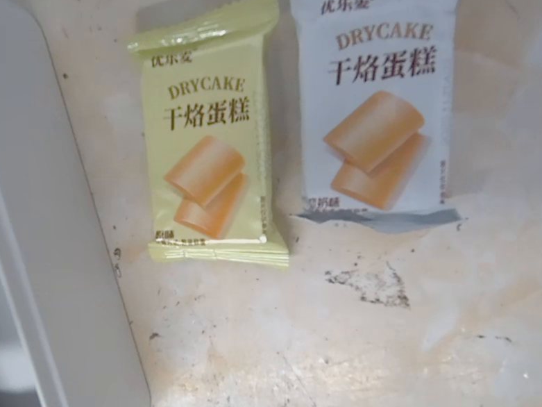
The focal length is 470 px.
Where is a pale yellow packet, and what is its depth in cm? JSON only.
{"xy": [202, 57], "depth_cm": 15.6}
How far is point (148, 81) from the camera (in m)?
0.16
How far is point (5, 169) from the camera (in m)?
0.15
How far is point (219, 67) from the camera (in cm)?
15.5
